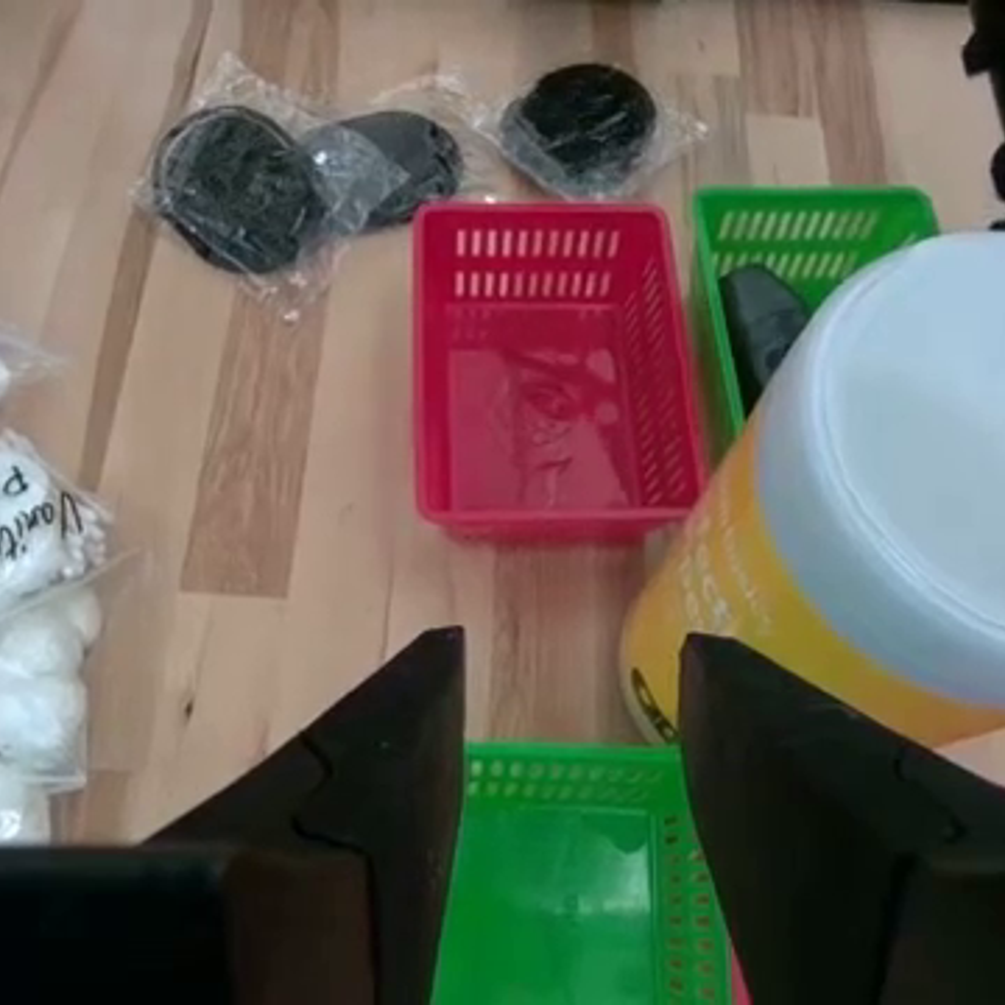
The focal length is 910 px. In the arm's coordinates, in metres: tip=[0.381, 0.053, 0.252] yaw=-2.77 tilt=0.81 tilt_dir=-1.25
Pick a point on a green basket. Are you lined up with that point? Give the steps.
Green basket: at (582, 922)
Going straight down, the gripper lands at: (475, 849)
Gap right in the image ≈ 0.041 m
Gap up in the image ≈ -0.025 m
Image right, in the arm's axes = (cos(yaw), sin(yaw)) = (cos(-2.77), sin(-2.77)) = (-0.932, -0.363)
Image up, in the arm's axes = (-sin(yaw), cos(yaw)) = (0.363, -0.932)
Move = gap right × image right + gap up × image up = 0.041 × (-0.932, -0.363) + (-0.025) × (0.363, -0.932) = (-0.047, 0.008) m
Goal = tip + move = (0.381, 0.053) + (-0.047, 0.008) = (0.334, 0.061) m
Length of the move = √((-0.047)² + 0.008²) = 0.048 m
Lined up (within 0.02 m)? 0.048 ≥ 0.02, so no
